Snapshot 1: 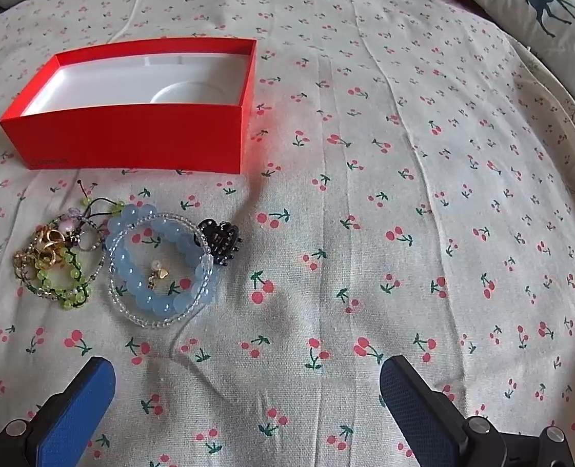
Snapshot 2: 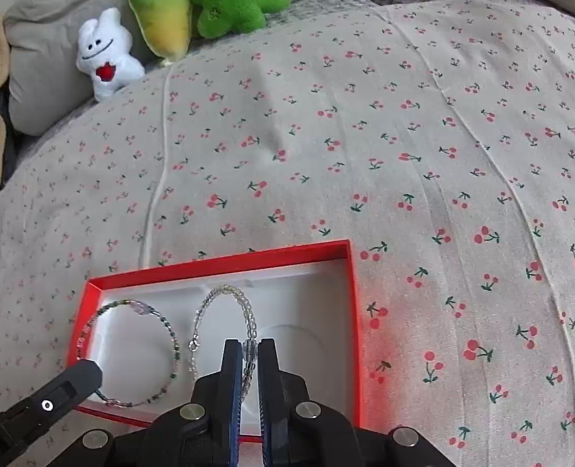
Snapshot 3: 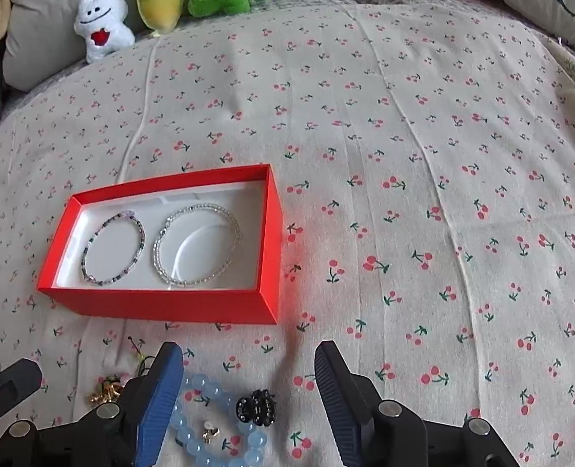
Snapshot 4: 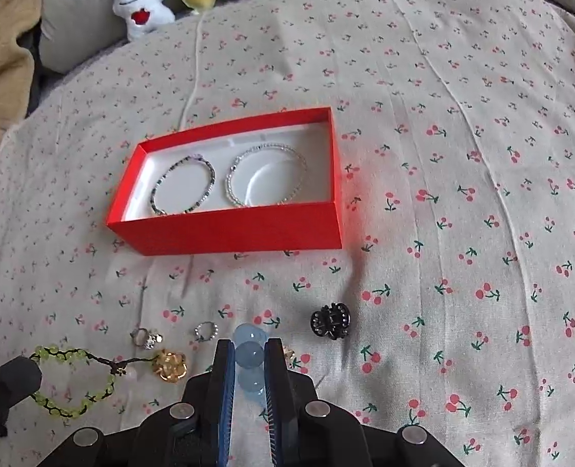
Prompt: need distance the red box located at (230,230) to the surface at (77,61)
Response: about 837 mm

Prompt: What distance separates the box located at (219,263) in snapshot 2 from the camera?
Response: about 169 mm

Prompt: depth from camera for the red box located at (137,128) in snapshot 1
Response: about 167 mm

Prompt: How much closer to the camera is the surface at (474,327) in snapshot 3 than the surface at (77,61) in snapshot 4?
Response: 461 mm

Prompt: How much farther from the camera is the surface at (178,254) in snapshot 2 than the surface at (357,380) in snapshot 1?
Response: 105 mm

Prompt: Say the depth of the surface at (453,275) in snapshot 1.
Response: about 183 mm

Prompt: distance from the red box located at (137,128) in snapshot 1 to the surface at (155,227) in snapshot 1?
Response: about 62 mm

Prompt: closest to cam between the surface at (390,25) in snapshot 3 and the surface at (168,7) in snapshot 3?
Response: the surface at (390,25) in snapshot 3

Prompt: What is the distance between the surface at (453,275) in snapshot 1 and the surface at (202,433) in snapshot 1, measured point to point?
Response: about 171 mm

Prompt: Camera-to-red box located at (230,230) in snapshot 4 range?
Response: about 217 mm

